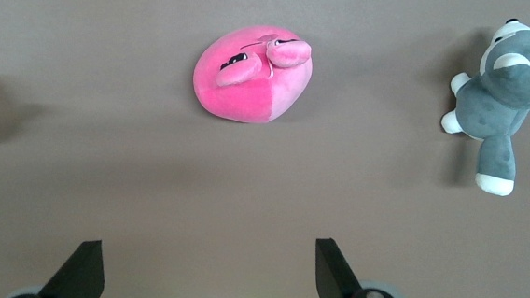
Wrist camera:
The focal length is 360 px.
The forward offset of the pink toy located at (x=251, y=75) from the gripper's fingertips along the gripper's pointing direction is 32.0 cm.
In this image, the pink toy located at (x=251, y=75) sits on the gripper's right.
